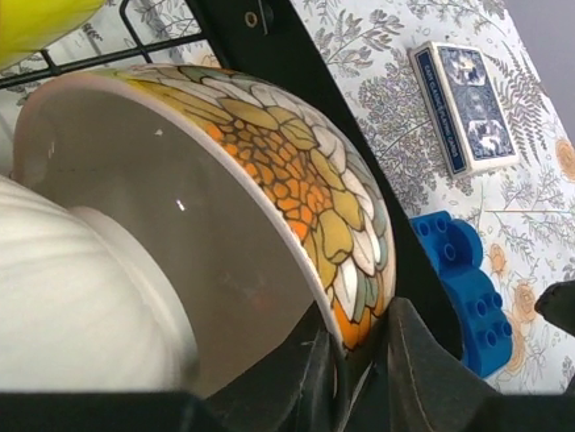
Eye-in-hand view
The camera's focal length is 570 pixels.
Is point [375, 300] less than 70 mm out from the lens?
No
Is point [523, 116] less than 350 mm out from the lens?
No
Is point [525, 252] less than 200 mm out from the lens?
No
